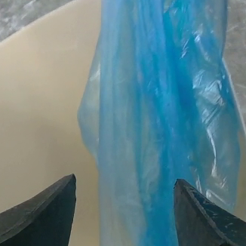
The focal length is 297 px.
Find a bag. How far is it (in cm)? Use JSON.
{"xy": [160, 118], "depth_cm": 18.2}
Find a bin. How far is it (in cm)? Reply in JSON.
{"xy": [17, 118], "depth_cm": 27.9}
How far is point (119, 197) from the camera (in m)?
0.183
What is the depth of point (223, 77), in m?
0.177
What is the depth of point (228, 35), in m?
0.450
